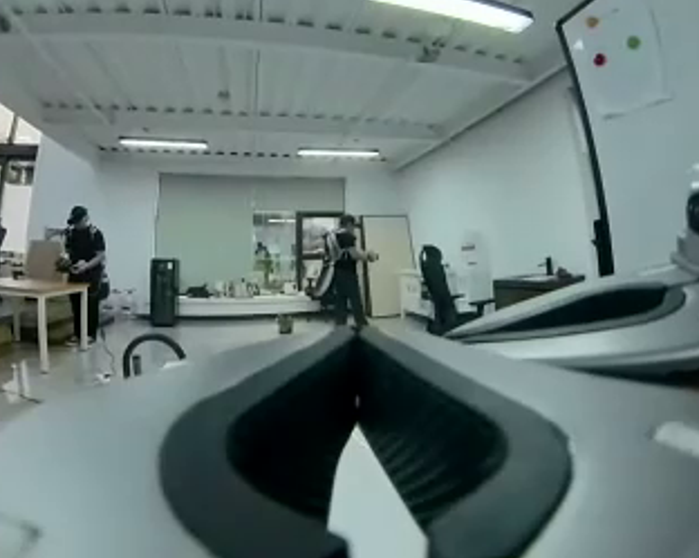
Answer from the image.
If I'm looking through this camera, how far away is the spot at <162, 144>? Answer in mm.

3722 mm

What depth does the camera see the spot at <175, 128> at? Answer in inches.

139.7 in

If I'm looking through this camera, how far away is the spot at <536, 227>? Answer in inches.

127.9 in

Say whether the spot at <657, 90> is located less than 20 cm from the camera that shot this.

Nope

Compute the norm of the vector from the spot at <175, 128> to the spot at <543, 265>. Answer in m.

4.430 m

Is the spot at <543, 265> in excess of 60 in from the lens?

Yep

